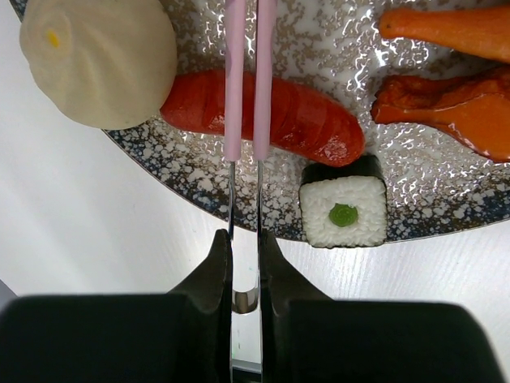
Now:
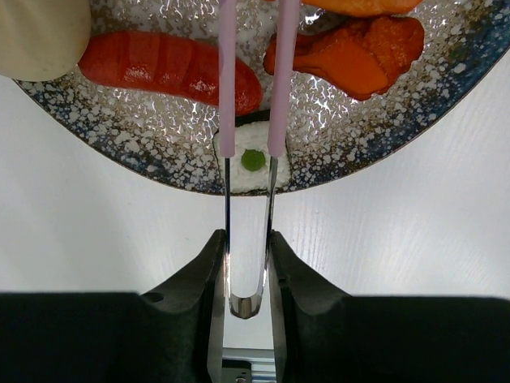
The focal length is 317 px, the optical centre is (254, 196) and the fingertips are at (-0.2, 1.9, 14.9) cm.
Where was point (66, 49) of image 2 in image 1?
[149, 99]
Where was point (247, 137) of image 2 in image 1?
[340, 191]
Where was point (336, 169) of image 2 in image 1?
[437, 226]
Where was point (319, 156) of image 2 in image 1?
[418, 208]
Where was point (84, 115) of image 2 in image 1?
[158, 152]
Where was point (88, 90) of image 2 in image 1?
[164, 126]
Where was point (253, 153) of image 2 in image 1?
[344, 209]
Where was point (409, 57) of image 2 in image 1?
out of view
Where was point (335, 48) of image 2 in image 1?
[476, 104]
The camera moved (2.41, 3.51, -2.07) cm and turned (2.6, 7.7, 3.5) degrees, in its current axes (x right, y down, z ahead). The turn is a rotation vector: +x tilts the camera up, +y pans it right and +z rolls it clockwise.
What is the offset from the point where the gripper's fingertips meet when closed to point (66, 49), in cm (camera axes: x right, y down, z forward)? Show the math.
In image 1: (149, 99)
Lens distortion: small
Corrected for the turn = (149, 99) rotated by (-2.6, -7.7, -3.5) degrees = (95, 118)
Shift in y = 118 - 49 = 69 px
Pixels from centre = 118 - 196 = -78 px
Depth = (focal length × move down - pixels from centre × move ahead) / shift = (317 × 3.51 - (-78) × (-2.07)) / 69 = (1112.67 - 161.46) / 69 = 951.21 / 69 = 13.8 cm
Right of the camera ≈ -8.3 cm
Down from the camera ≈ -6.5 cm
From the fingertips = (right, down, depth) - fingertips = (-8.3, -6.5, 13.8) - (-0.2, 1.9, 14.9) = (-8.1, -8.4, -1.1) cm
If I closed now, would that point be between the fingertips? no
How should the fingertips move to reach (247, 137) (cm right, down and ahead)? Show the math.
In image 1: (340, 191)
Lens distortion: small
Corrected for the turn = (340, 191) rotated by (-2.6, -7.7, -3.5) degrees = (296, 202)
Shift in y = 202 - 137 = 65 px
Pixels from centre = 202 - 196 = 6 px
Depth = (focal length × move down - pixels from centre × move ahead) / shift = (317 × 3.51 - 6 × (-2.07)) / 65 = (1112.67 - (-12.42)) / 65 = 1125.09 / 65 = 17.3 cm
Right of the camera = (x - centre x) × depth / focal length = (247 - 254) × 17.3 / 317 = -0.4 cm
Down from the camera = (y - centre y) × depth / focal length = (137 - 196) × 17.3 / 317 = -3.2 cm
From the fingertips = (right, down, depth) - fingertips = (-0.4, -3.2, 17.3) - (-0.2, 1.9, 14.9) = (-0.2, -5.1, 2.4) cm
If I closed now, would that point be between the fingertips? no
